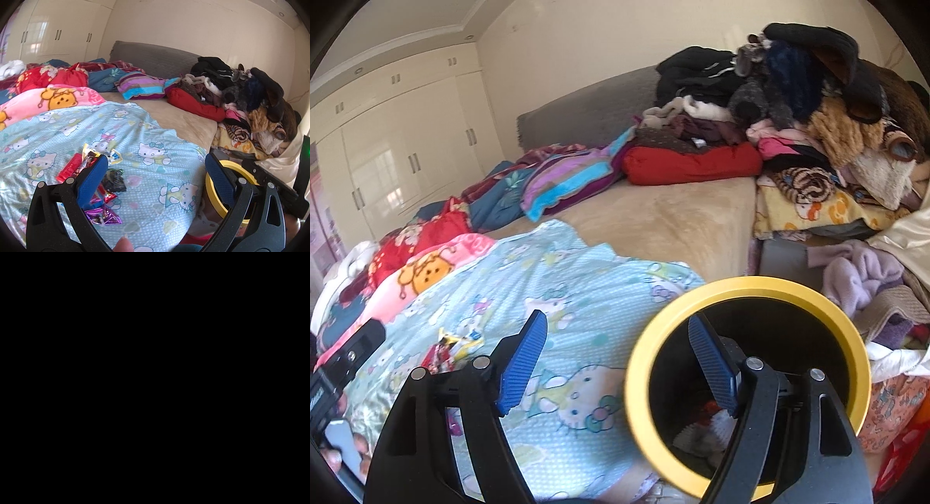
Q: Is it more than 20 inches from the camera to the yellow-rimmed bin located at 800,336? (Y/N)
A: N
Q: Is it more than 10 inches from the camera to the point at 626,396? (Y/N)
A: N
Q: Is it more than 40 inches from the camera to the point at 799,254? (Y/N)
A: N
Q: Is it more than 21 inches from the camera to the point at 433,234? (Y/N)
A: Y
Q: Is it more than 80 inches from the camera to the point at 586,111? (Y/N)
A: N
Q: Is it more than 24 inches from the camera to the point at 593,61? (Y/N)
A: Y
